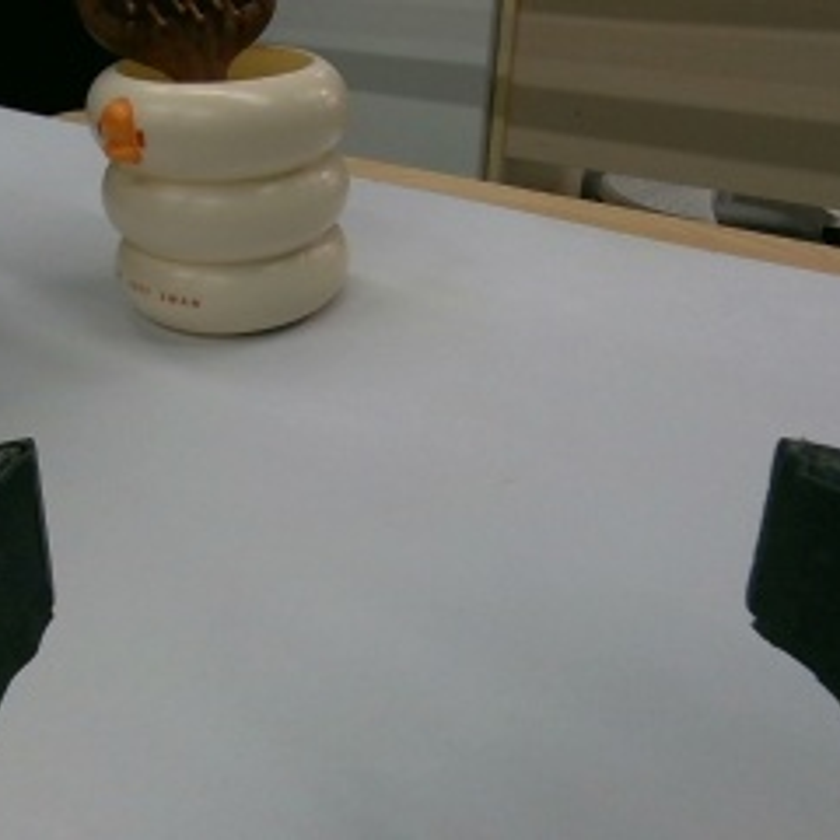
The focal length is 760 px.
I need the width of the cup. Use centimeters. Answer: ~9.7 cm
